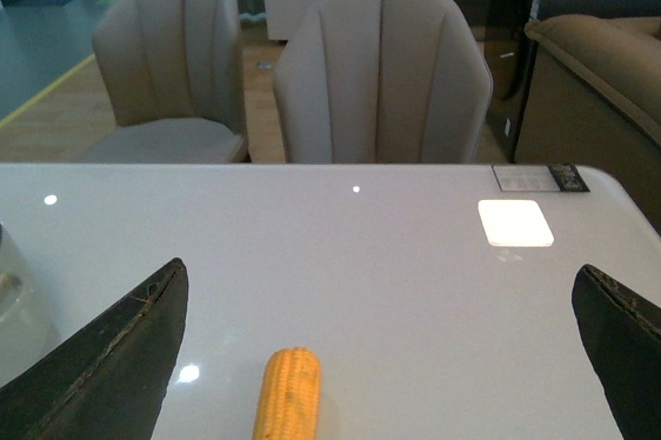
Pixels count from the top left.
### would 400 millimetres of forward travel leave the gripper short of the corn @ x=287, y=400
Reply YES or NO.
NO

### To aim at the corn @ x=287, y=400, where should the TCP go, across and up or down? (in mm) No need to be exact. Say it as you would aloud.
fifty-one millimetres left and two hundred seventy-two millimetres down

